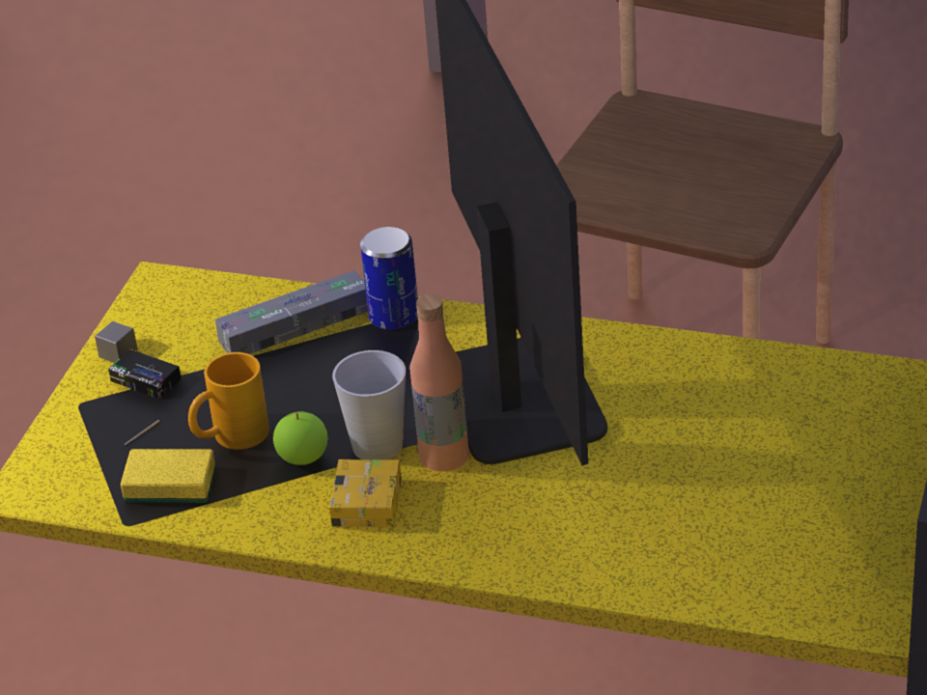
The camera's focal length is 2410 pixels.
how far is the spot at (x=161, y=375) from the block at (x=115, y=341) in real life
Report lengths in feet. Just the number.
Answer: 0.3
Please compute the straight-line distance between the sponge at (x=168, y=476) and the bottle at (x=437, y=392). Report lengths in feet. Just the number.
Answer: 1.1
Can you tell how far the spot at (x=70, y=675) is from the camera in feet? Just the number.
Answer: 12.9
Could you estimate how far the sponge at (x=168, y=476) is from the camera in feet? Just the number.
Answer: 9.4
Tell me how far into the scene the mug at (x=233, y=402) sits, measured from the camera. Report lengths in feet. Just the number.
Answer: 9.5
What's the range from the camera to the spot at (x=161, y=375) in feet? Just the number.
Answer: 9.9
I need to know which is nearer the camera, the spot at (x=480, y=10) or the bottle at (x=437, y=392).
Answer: bottle at (x=437, y=392)
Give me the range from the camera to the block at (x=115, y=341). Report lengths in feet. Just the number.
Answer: 10.1
